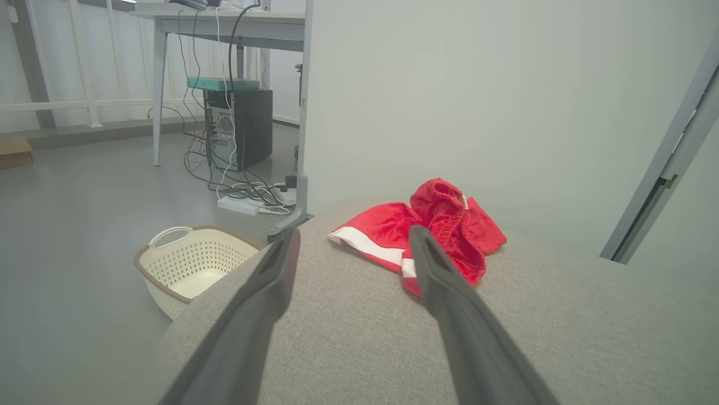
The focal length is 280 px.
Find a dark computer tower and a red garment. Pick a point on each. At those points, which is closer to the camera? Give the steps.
Dark computer tower: at (250, 116), depth ~ 174.8 cm
Red garment: at (458, 215), depth ~ 33.4 cm
Depths: 33.4 < 174.8
Answer: red garment
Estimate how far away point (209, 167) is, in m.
1.681
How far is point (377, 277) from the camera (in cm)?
33.5
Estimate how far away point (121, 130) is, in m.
1.755
